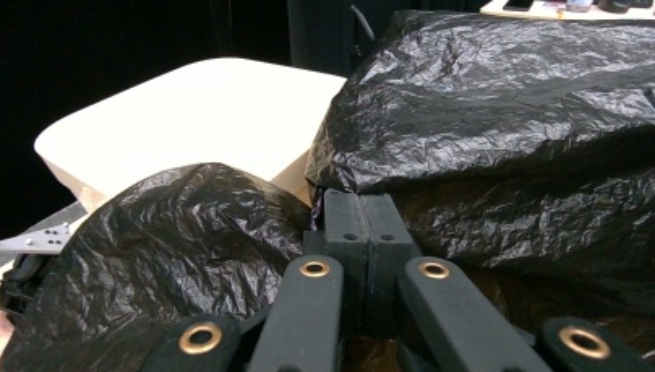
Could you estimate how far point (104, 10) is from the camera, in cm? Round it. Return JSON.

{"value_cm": 115}

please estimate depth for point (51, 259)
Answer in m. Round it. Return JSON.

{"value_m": 0.38}

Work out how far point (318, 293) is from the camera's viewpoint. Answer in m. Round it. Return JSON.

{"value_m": 0.06}

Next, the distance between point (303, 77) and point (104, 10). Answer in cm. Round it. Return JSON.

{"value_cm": 123}

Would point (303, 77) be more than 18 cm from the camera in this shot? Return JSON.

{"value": true}

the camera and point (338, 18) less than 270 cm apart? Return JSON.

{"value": true}

